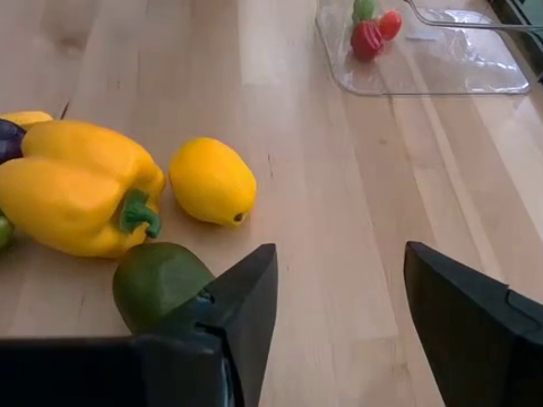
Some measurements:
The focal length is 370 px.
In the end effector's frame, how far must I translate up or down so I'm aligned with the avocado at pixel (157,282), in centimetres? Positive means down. 4.9
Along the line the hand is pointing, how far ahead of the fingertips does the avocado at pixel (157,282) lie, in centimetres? 6.9
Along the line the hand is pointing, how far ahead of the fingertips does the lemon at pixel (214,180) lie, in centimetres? 12.8
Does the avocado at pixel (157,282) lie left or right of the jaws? left
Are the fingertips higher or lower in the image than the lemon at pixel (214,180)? lower
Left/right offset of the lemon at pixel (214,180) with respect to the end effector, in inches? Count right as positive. -2.6
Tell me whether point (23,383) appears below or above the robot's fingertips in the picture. below
